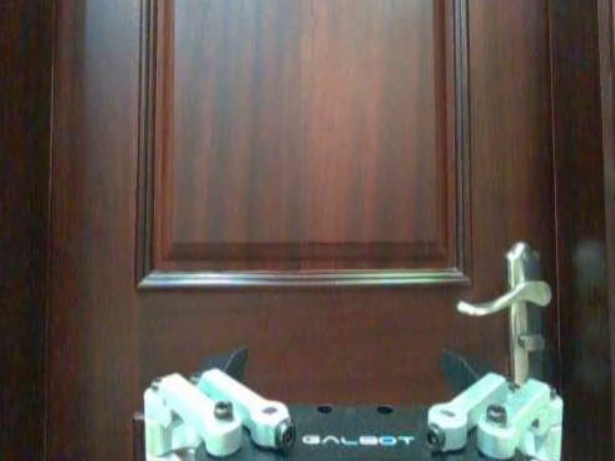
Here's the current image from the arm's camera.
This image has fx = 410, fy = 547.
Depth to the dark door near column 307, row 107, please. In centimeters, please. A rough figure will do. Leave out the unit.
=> 55
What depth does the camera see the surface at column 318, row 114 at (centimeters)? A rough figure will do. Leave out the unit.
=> 55
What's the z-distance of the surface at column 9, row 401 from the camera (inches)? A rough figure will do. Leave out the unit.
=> 19
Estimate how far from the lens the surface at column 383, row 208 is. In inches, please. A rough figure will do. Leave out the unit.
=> 21
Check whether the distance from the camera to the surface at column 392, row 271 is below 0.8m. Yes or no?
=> Yes.
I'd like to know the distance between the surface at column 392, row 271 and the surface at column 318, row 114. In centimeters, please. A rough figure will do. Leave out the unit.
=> 19
